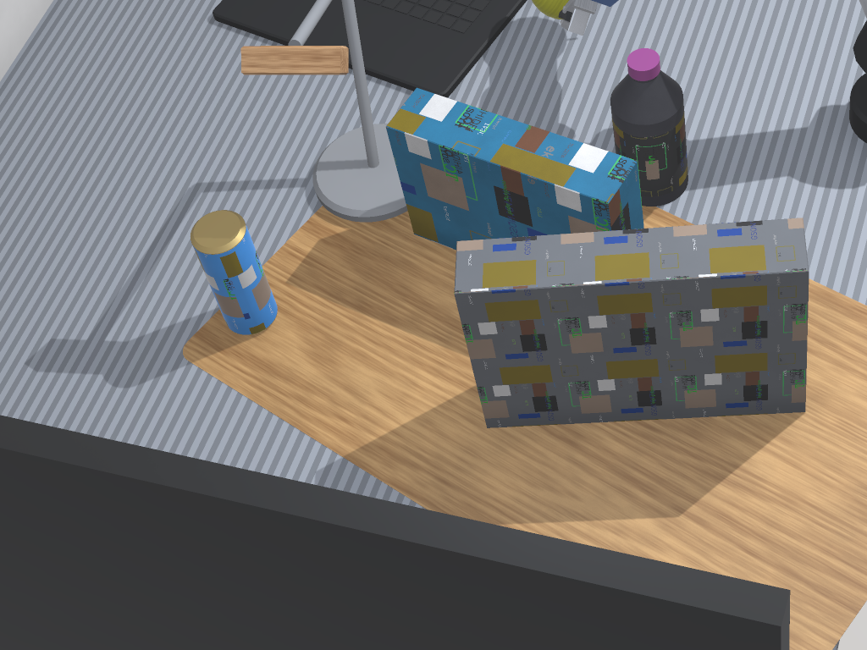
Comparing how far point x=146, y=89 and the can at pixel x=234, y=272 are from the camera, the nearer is the can at pixel x=234, y=272.
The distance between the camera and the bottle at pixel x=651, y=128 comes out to 157 cm.
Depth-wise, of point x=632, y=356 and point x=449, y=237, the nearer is point x=632, y=356.
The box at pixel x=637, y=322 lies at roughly 140 cm from the camera.
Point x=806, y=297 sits 136 cm from the camera.
